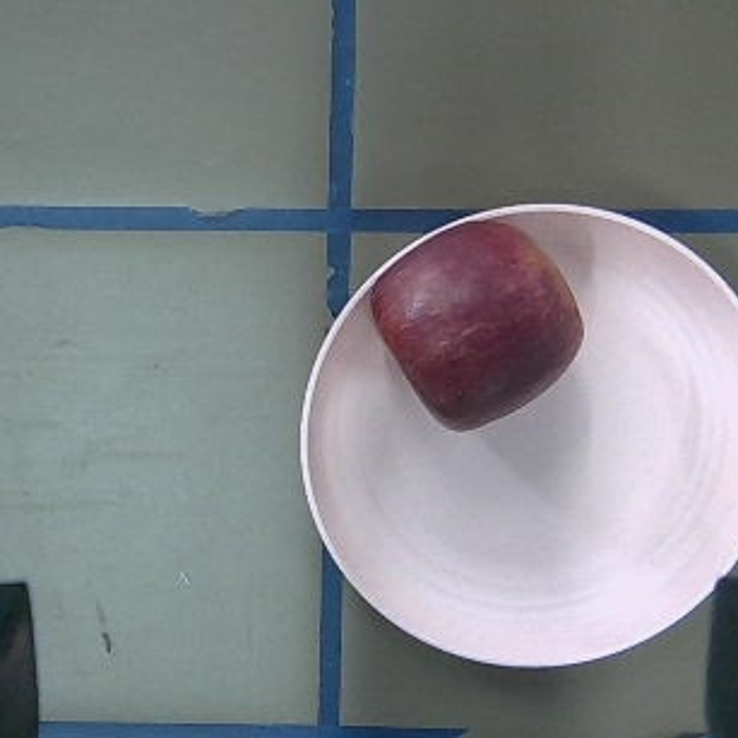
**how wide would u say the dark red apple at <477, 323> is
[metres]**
Roughly 0.069m

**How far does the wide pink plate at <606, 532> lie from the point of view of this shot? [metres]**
Roughly 0.492m

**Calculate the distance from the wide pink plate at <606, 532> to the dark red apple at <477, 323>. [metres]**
Roughly 0.146m

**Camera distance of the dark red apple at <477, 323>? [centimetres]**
Roughly 40.3cm

